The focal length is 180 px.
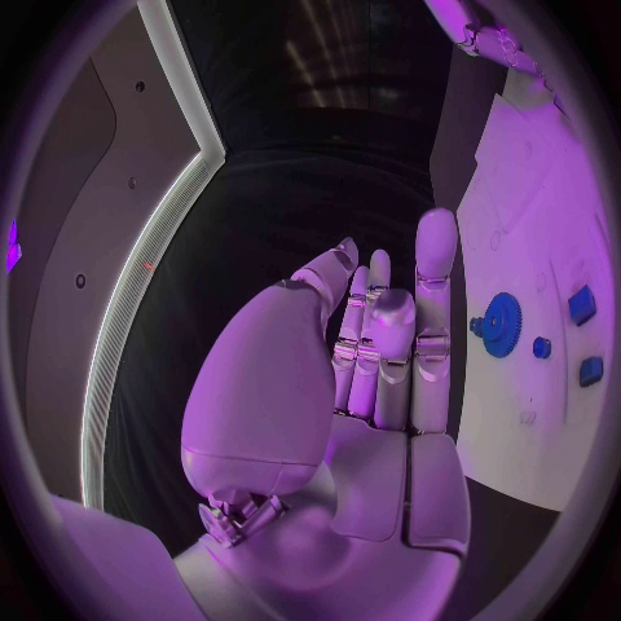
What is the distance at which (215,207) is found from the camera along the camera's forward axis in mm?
1080

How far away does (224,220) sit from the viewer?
3.261ft

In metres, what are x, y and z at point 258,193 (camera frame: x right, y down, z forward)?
(-0.356, -0.616, 1.012)

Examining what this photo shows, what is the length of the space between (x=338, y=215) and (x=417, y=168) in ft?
2.146

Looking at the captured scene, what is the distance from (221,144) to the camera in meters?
1.257

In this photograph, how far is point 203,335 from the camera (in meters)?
0.742

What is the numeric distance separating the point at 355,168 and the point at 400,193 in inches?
12.23

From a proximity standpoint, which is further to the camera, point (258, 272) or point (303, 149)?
point (303, 149)

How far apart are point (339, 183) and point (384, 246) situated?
17.31 inches

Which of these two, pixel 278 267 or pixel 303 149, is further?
pixel 303 149

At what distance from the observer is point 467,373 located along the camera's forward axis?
7.71 inches

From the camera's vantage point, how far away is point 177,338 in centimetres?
76.4

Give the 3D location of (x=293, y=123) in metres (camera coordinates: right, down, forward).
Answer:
(-0.149, -1.119, 1.015)

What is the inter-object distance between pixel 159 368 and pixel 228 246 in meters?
0.673

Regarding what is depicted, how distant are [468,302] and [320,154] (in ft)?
3.981

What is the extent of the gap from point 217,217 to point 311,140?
819 mm

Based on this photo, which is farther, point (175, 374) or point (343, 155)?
point (343, 155)

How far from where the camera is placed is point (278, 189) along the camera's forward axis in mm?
981

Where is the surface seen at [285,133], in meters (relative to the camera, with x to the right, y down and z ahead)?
(-0.216, -1.111, 1.094)

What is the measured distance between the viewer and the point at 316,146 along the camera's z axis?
1090 mm

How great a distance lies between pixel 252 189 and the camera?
3.422 feet
